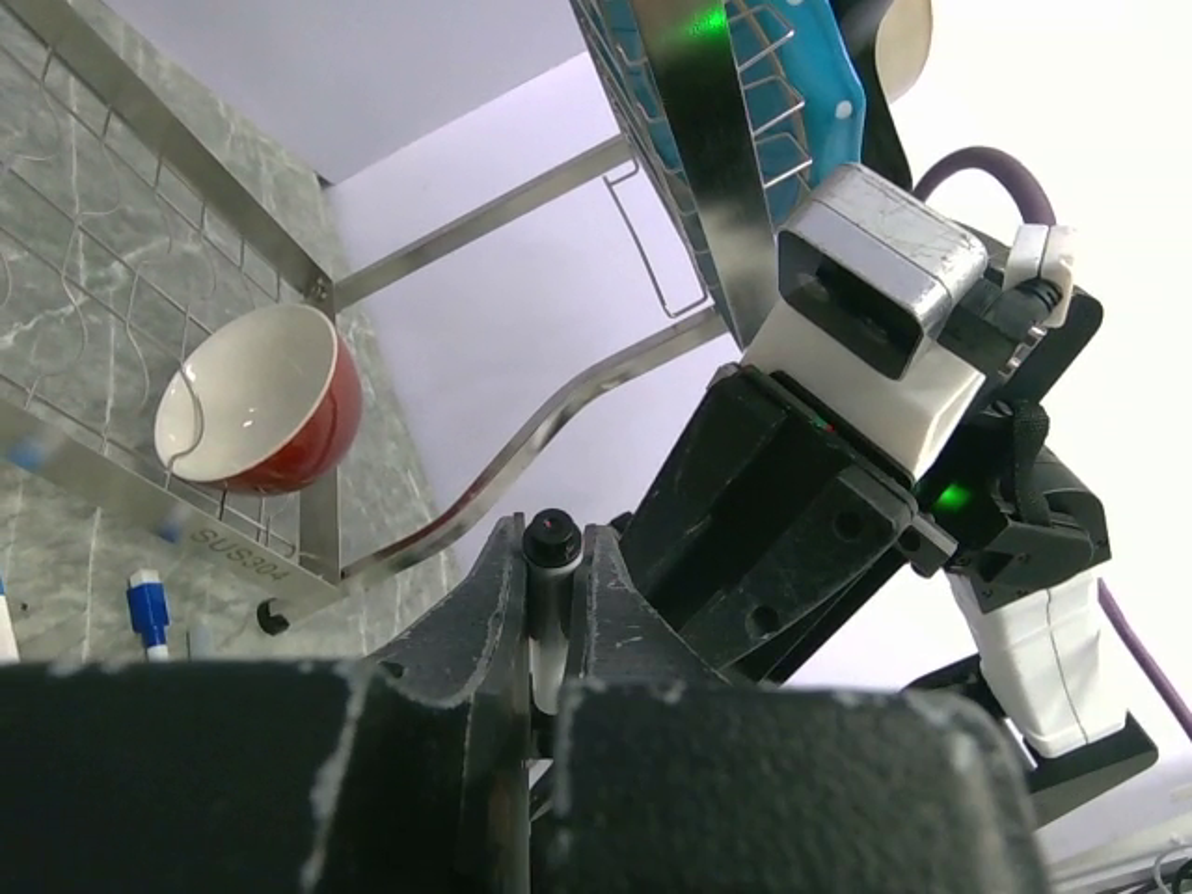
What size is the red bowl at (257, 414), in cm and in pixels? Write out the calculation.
Physical span ≈ 11.6 cm
Edges: (162, 399), (360, 399)
Span in the image = 360 − 162 = 198 px
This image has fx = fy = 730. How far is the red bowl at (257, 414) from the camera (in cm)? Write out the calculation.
Distance from the camera = focal length × physical span ÷ span in the image = 730 × 11.6 ÷ 198 = 42.8 cm
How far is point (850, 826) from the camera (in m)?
0.029
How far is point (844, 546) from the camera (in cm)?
18.0
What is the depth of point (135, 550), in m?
0.390
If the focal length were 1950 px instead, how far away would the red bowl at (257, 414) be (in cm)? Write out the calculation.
Distance from the camera = focal length × physical span ÷ span in the image = 1950 × 11.6 ÷ 198 = 114.2 cm
